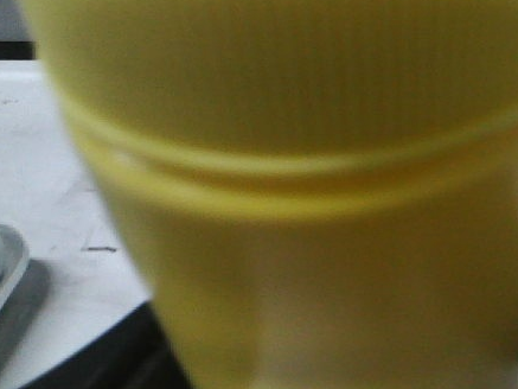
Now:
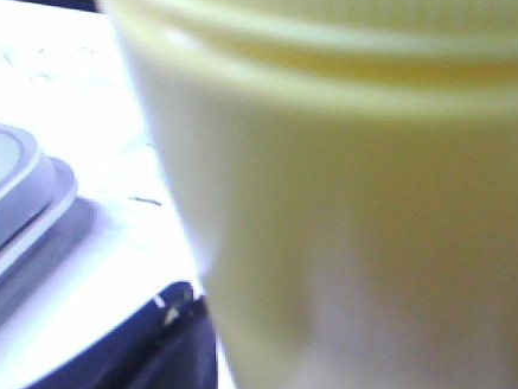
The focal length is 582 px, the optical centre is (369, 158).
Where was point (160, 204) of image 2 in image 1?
[115, 250]
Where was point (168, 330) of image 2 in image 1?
on the gripper
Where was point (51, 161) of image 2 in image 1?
out of view
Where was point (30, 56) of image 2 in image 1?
out of view
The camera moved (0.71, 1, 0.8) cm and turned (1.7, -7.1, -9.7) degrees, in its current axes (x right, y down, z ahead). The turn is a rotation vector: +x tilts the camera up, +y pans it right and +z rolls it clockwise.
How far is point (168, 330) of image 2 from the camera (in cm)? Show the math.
Match in image 1: it moves with the camera, so can't triangulate
Estimated depth ≈ 9.4 cm
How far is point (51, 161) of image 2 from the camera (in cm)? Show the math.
Match in image 1: out of view, so can't triangulate
Estimated depth ≈ 20.9 cm
